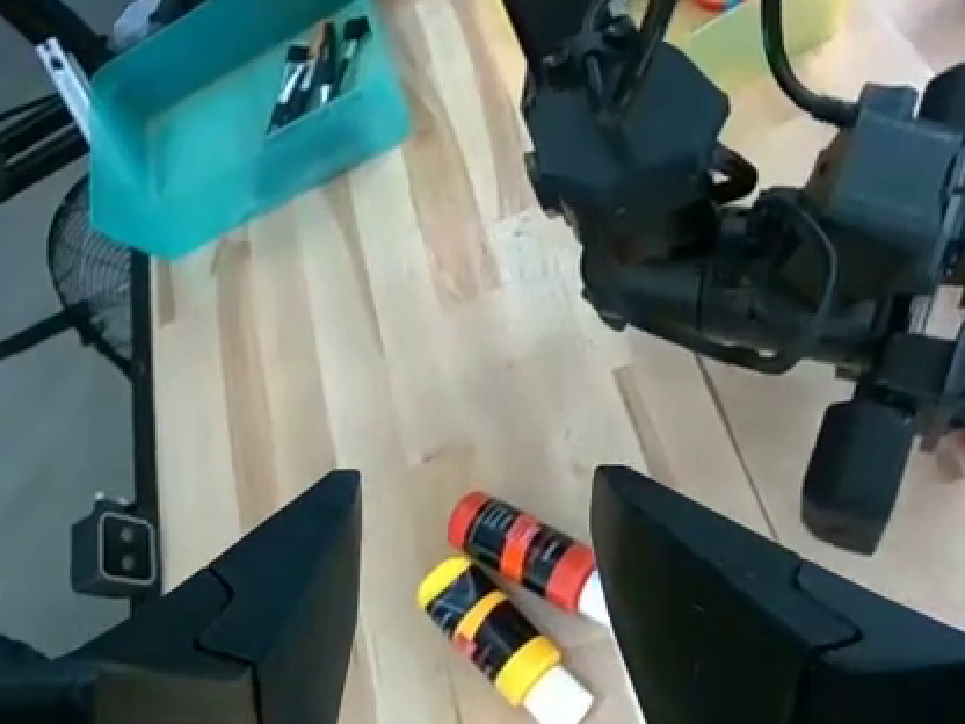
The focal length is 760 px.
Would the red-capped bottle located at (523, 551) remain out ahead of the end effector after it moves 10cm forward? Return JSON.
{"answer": true}

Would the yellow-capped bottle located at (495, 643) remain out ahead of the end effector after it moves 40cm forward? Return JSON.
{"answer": false}

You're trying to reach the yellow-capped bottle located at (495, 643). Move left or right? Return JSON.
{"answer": "right"}

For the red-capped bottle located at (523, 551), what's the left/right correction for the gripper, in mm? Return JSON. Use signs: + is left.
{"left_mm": -40}

